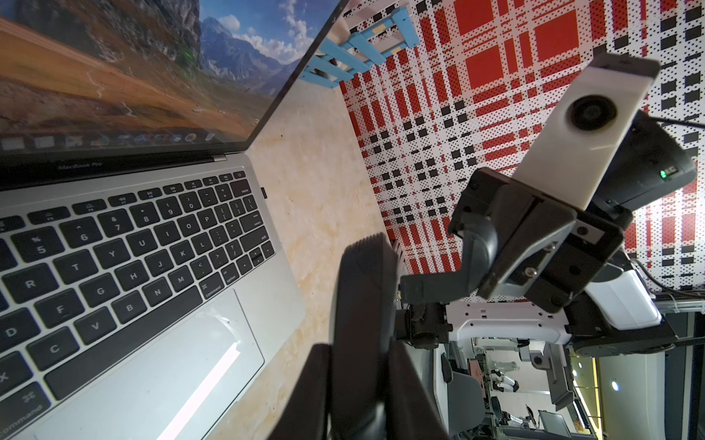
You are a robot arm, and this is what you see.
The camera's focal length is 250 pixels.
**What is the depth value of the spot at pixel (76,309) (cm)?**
15.7 centimetres

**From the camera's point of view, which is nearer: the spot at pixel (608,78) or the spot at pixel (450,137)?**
the spot at pixel (608,78)

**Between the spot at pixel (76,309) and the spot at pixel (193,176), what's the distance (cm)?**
12.3 centimetres

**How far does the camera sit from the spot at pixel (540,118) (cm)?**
58.0 centimetres

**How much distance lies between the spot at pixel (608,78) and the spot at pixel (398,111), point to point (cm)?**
57.3 centimetres

